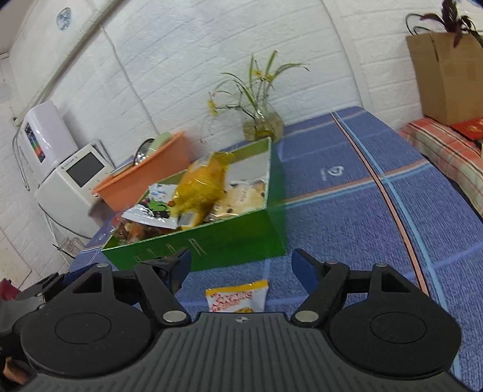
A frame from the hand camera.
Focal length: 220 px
The point at x=199, y=39 sits 21.3 in from the camera.
The plant at x=263, y=123 sits 21.6 in from the camera.
The point at x=429, y=203 sits 7.7 in from the camera.
The yellow bag at x=202, y=184 sits 9.5 in from the camera.
The white pack at x=154, y=207 sits 11.2 in from the camera.
